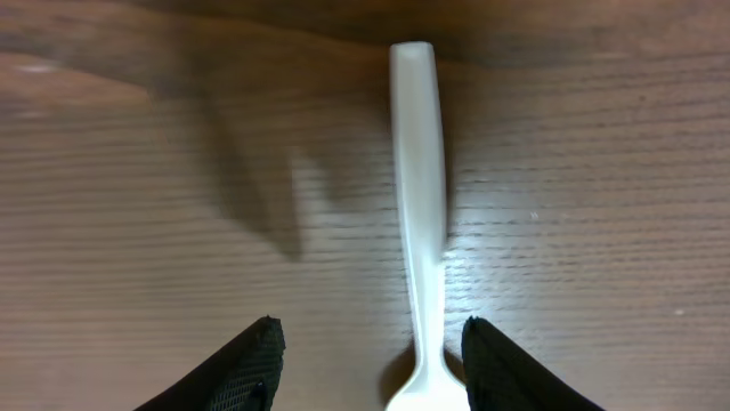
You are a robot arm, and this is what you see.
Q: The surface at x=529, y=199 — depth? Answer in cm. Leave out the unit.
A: 9.8
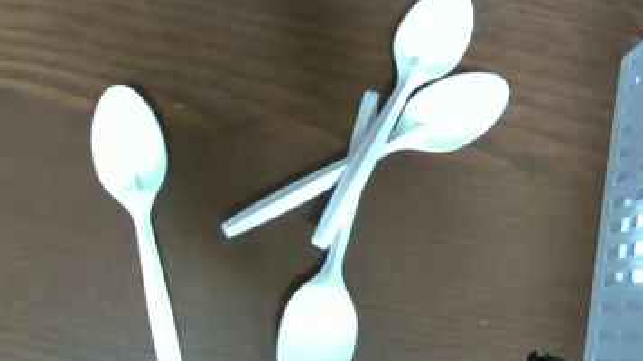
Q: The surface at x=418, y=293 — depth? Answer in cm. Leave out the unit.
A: 30.8
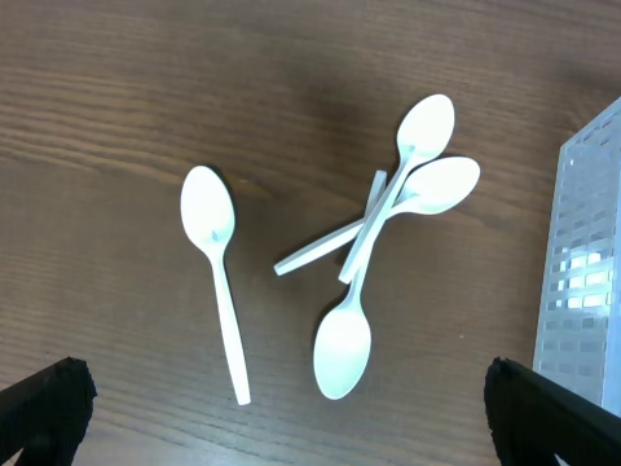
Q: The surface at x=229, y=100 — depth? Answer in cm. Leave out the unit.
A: 33.2
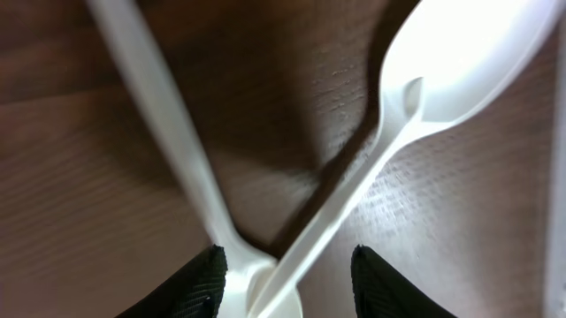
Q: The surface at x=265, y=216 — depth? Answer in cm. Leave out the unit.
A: 11.9
